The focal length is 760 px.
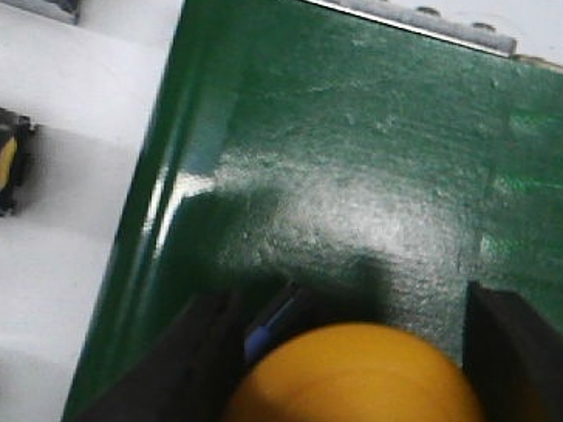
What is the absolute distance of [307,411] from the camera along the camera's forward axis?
0.342 ft

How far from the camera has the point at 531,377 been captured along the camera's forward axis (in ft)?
0.306

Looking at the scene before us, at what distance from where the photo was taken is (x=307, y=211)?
0.572 feet

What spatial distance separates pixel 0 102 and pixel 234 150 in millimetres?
103

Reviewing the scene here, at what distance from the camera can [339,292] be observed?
0.571 feet

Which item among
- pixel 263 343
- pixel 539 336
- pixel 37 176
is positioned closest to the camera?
pixel 539 336

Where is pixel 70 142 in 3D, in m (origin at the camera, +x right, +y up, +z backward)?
(-0.065, 0.021, -0.242)

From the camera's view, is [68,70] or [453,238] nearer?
[453,238]

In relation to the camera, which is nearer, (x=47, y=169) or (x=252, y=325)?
(x=252, y=325)

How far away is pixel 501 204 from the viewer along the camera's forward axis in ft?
0.578

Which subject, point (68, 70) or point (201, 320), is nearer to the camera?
point (201, 320)

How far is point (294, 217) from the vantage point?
174mm

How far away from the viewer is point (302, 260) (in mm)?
174

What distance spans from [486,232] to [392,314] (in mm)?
29

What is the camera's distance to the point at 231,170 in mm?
174

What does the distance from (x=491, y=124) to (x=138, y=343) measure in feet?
0.311

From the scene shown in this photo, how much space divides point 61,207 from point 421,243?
0.393ft

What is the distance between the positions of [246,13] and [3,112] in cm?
7.3

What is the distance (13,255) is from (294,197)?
0.353 feet

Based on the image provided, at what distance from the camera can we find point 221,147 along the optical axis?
174mm

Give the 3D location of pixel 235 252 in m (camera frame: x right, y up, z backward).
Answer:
(-0.010, -0.009, -0.173)

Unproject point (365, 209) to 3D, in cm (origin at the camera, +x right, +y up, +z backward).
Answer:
(2.0, 0.0, -17.5)

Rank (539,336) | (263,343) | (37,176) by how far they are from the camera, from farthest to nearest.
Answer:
(37,176) > (263,343) > (539,336)
